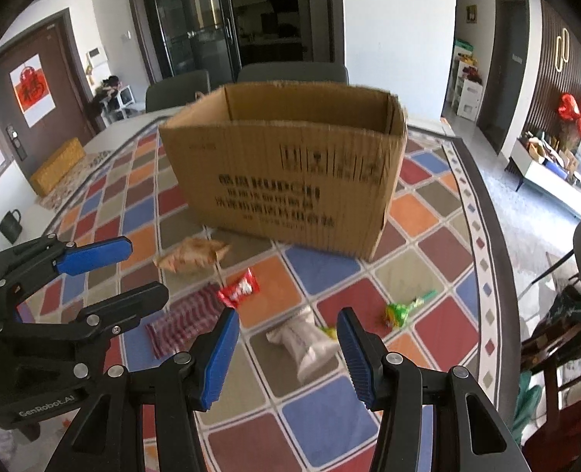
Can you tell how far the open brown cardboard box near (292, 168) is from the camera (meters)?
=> 0.187 m
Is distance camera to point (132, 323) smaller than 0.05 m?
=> No
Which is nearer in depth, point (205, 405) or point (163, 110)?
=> Point (205, 405)
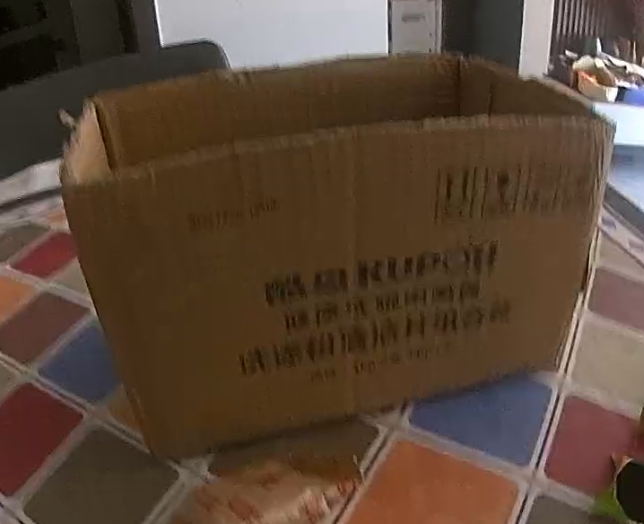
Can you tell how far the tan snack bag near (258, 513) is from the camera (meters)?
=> 0.182 m
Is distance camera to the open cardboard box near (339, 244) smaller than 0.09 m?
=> No
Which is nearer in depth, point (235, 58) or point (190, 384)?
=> Point (190, 384)
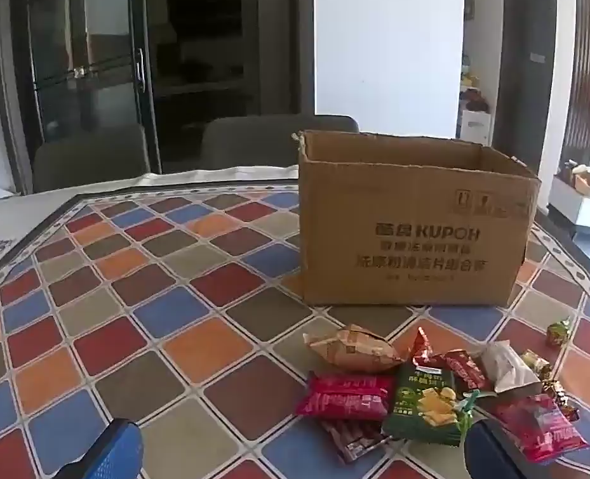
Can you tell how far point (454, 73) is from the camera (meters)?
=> 1.402 m
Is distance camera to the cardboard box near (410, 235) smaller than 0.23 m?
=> No
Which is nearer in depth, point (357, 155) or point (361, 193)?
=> Point (361, 193)
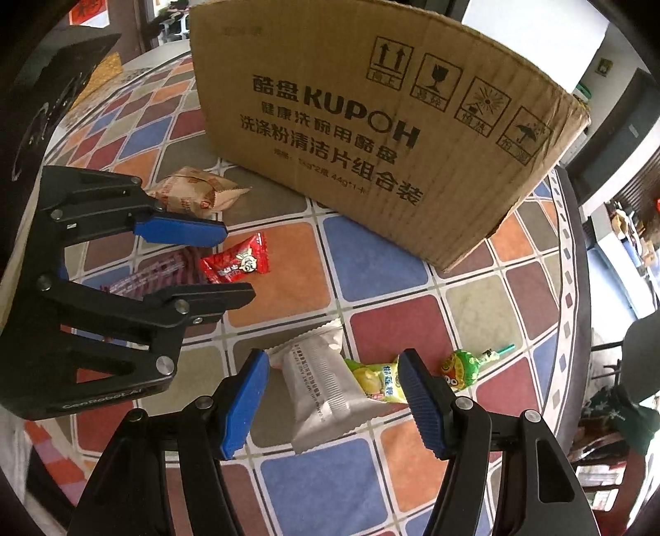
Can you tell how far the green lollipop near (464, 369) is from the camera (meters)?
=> 0.129 m
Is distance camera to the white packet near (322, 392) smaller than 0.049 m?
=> No
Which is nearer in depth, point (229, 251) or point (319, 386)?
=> Point (319, 386)
